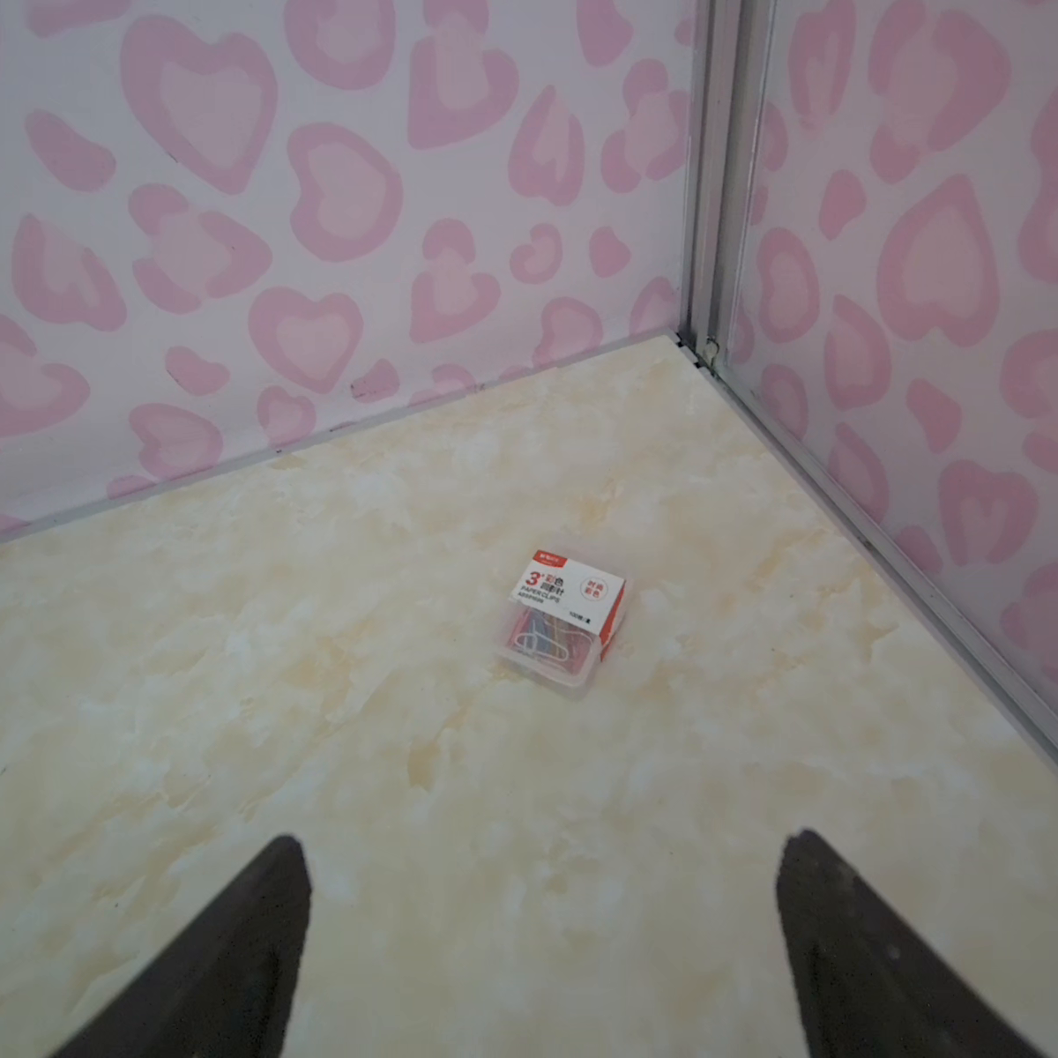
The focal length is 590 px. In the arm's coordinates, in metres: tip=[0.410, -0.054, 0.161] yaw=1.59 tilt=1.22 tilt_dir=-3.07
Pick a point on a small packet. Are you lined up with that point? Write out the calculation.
Small packet: pixel (568, 607)
Spot straight below the gripper: (593, 1008)
Error right in the image ≈ 0.001 m
Error up in the image ≈ 0.139 m
Image right, in the arm's axes = (cos(yaw), sin(yaw)) = (cos(1.59), sin(1.59)) = (-0.019, 1.000)
Image up, in the arm's axes = (-sin(yaw), cos(yaw)) = (-1.000, -0.019)
Move = error right × image right + error up × image up = 0.001 × (-0.019, 1.000) + 0.139 × (-1.000, -0.019) = (-0.139, -0.002) m
New position = tip + move = (0.410, -0.054) + (-0.139, -0.002) = (0.271, -0.056) m
Length of the move = √((-0.139)² + (-0.002)²) = 0.139 m
Lined up (within 0.02 m)? 0.139 ≥ 0.02, so no
